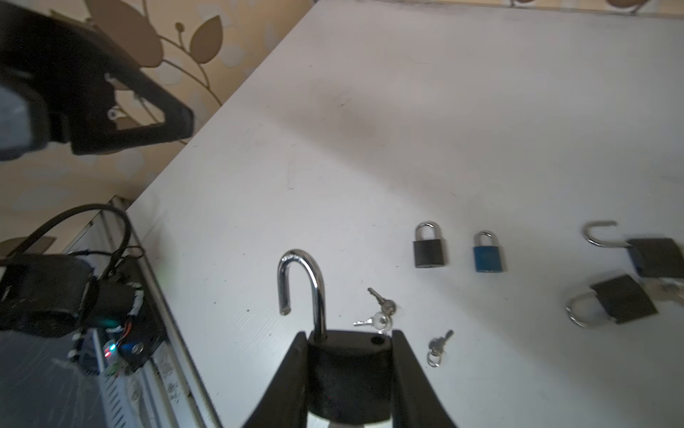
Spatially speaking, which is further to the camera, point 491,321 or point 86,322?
point 86,322

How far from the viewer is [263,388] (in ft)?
0.923

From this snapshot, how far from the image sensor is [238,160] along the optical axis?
18.71 inches

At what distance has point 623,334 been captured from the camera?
7.94 inches

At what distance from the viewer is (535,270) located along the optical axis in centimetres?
24.1

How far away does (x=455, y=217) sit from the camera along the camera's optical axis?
290 millimetres

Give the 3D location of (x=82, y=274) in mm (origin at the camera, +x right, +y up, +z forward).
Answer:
(-359, -83, 319)

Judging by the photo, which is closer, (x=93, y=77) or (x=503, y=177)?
(x=93, y=77)

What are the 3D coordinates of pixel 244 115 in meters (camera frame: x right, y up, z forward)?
(-0.238, 0.193, 0.534)

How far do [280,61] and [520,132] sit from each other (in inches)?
20.91

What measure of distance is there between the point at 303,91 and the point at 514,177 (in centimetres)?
40.8

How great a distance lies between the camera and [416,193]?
0.319m

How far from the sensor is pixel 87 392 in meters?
0.356

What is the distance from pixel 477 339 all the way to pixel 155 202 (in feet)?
2.036

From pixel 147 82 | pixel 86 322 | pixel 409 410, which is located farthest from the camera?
pixel 86 322

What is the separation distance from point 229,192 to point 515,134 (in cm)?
46.1

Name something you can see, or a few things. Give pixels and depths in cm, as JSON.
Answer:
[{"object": "padlock", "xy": [347, 366], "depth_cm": 7.9}]

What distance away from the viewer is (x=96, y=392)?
352mm
